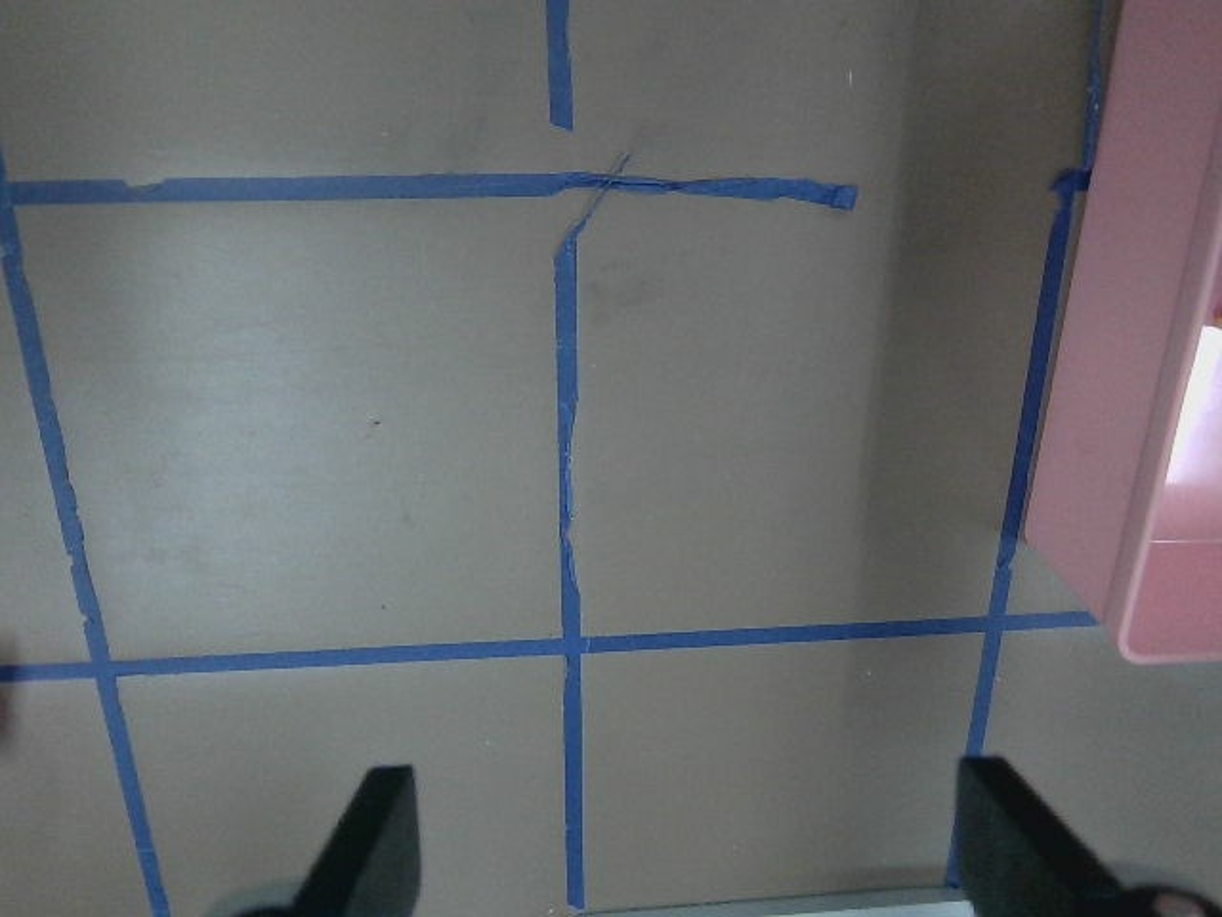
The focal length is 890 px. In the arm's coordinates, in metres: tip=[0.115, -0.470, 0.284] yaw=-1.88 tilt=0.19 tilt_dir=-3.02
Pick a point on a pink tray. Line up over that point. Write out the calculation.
Pink tray: pixel (1127, 495)
Spot straight below the gripper: (591, 412)
Offset right in the image ≈ 0.229 m
Offset up in the image ≈ -0.028 m
Image right, in the arm's axes = (cos(yaw), sin(yaw)) = (cos(-1.88), sin(-1.88)) = (-0.304, -0.953)
Image up, in the arm's axes = (-sin(yaw), cos(yaw)) = (0.953, -0.304)
Move = offset right × image right + offset up × image up = 0.229 × (-0.304, -0.953) + (-0.028) × (0.953, -0.304) = (-0.096, -0.210) m
Target = tip + move = (0.115, -0.470) + (-0.096, -0.210) = (0.019, -0.680) m
Length of the move = √((-0.096)² + (-0.210)²) = 0.231 m
Lined up to begin with (within 0.02 m)? 0.231 ≥ 0.02, so no
